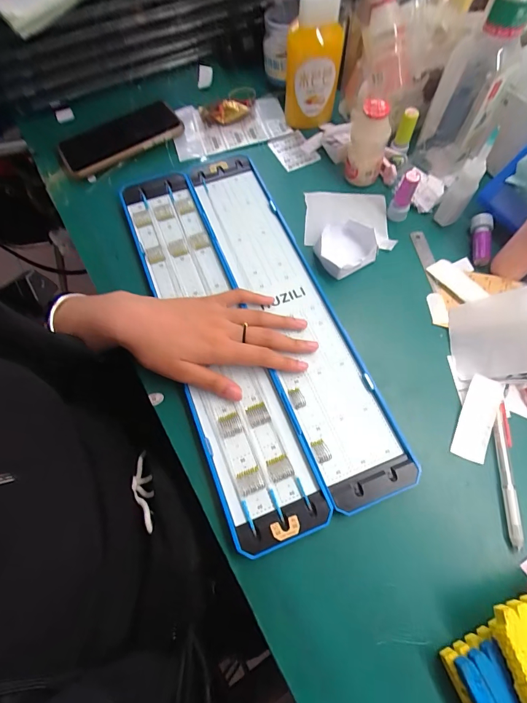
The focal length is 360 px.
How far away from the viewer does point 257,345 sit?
0.364 meters

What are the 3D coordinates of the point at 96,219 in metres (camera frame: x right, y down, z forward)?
(-0.210, -0.167, 0.458)

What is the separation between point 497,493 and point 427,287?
0.223 m

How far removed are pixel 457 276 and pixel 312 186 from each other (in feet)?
0.714

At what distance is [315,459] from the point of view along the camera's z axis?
0.338 meters

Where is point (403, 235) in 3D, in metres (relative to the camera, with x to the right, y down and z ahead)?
(0.177, -0.146, 0.458)

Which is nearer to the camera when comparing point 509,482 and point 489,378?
point 509,482

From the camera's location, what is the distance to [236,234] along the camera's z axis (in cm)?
44.7

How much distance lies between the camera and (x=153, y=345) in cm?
34.1

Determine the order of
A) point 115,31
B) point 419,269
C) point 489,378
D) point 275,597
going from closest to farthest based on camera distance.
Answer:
1. point 275,597
2. point 489,378
3. point 419,269
4. point 115,31

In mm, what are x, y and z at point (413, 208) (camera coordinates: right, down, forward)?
(190, -181, 461)

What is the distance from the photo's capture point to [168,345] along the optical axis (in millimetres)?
343

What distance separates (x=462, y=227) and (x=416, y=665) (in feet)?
1.482

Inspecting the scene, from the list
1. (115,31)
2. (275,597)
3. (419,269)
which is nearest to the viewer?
(275,597)

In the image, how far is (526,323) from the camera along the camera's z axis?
340 millimetres

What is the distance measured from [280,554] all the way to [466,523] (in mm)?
168

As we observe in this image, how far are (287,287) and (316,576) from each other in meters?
0.285

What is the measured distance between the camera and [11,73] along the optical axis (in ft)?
1.507

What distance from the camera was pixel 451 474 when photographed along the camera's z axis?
0.337m

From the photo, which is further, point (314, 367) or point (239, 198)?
point (239, 198)

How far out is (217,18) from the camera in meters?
0.506

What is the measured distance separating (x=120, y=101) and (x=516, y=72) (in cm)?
51.0

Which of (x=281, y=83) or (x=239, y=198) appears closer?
(x=239, y=198)
